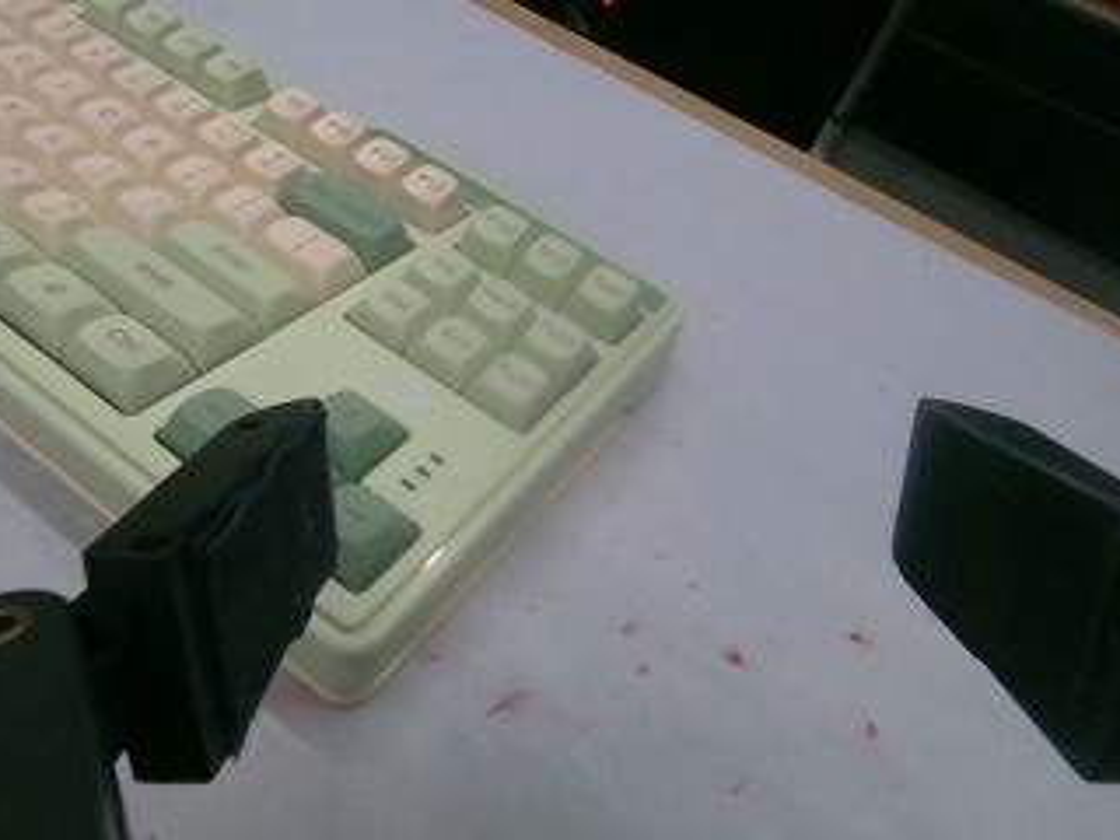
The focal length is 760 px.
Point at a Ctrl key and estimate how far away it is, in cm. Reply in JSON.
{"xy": [120, 358], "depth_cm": 16.2}
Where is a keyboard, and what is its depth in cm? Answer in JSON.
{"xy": [152, 246], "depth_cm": 19.5}
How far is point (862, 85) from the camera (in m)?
1.483
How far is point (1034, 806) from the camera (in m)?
0.184
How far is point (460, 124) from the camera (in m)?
0.356
